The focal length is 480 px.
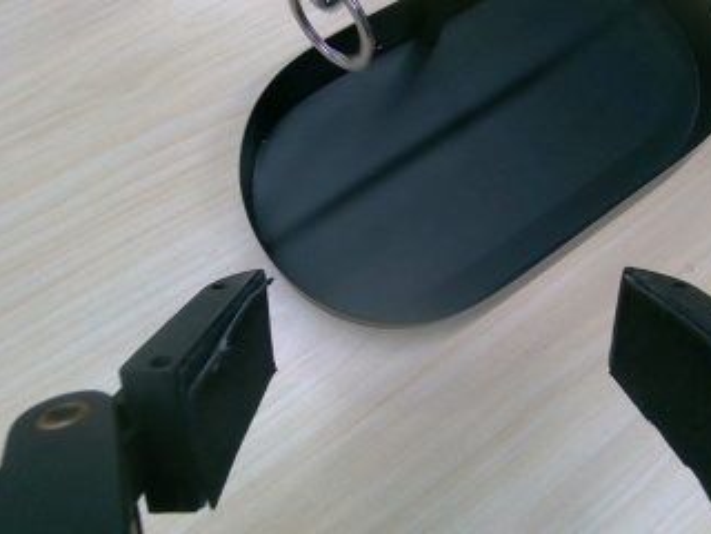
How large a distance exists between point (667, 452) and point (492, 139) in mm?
191

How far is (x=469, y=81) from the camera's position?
275mm

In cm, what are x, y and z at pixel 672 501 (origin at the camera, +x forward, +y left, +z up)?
(22.9, -16.0, -11.8)

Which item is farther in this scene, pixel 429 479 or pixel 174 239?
pixel 174 239

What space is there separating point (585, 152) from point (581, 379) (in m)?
0.129

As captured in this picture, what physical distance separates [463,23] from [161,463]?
0.289 metres

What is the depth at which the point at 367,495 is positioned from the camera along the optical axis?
0.227m

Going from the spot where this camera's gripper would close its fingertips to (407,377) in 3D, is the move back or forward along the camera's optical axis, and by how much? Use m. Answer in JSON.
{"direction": "forward", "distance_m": 0.127}

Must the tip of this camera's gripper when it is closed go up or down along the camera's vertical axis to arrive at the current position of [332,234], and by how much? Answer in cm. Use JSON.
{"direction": "up", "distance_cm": 2.4}

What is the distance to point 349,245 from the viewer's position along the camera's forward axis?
0.252m

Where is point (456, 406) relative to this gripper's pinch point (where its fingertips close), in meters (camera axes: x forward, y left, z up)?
(0.124, -0.031, -0.062)

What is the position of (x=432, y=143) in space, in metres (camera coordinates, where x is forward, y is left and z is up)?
(0.266, -0.043, 0.069)

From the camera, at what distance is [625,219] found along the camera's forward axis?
0.856 feet

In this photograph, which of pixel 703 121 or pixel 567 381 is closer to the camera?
pixel 567 381

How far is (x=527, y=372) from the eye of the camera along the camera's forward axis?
9.49 inches

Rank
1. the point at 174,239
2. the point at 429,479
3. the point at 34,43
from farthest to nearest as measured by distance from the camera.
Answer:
the point at 34,43 > the point at 174,239 > the point at 429,479

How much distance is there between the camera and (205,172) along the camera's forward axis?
259 millimetres

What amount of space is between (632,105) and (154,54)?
0.277 m

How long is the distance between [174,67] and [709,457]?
28.9 centimetres

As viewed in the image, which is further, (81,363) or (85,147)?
(85,147)

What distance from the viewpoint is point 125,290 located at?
9.63 inches

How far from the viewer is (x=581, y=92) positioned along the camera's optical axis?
276 mm

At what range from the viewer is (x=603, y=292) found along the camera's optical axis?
0.251 m

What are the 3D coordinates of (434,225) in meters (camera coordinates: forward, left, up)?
(0.256, -0.043, 0.022)

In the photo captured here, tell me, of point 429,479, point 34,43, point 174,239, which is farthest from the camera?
point 34,43

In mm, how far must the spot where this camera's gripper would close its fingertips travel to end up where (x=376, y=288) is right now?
137

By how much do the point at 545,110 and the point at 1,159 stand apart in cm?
29.2
